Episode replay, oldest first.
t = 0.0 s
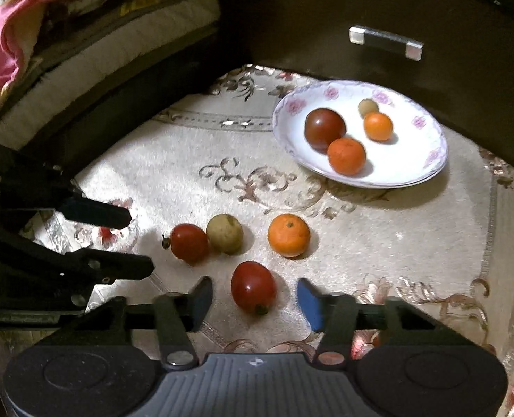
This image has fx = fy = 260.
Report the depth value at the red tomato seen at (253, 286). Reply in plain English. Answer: About 13.0 cm.
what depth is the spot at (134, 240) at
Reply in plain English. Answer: Roughly 20.8 cm from the viewpoint.
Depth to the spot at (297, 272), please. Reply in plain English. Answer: The spot at (297, 272) sits about 17.8 cm away.
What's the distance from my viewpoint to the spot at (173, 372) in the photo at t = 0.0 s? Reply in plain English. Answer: Maybe 4.9 cm.
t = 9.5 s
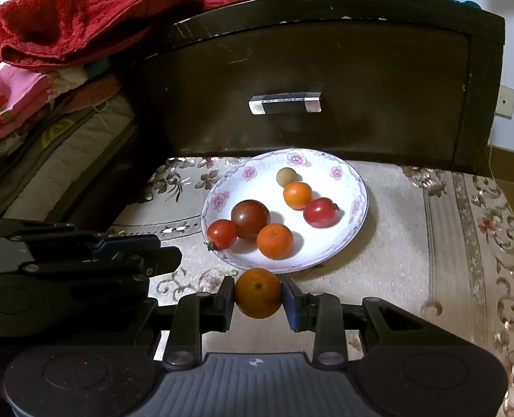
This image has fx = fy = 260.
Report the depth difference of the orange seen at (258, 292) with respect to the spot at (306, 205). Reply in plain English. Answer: My estimate is -14.9 cm.
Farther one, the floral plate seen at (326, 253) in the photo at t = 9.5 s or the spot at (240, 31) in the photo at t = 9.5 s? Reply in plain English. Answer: The spot at (240, 31) in the photo at t = 9.5 s lies farther out.
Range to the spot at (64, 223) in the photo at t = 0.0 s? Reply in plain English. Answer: Maybe 22.9 cm.
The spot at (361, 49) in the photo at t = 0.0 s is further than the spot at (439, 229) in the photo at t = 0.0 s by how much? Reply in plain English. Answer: 8.5 cm more distance.
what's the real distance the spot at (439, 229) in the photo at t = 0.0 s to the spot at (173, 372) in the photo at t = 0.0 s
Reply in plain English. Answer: Around 21.8 cm, point to point.
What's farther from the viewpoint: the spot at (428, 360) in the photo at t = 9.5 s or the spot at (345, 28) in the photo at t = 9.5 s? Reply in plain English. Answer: The spot at (345, 28) in the photo at t = 9.5 s, I'd say.
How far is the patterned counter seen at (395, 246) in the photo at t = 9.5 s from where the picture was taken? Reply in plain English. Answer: Looks like 22.7 cm.
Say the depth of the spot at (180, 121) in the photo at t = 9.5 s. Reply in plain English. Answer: Roughly 38.3 cm.
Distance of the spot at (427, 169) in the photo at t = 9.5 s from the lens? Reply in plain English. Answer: About 27.5 cm.
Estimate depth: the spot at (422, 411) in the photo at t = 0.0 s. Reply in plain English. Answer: Depth: 3.1 cm.
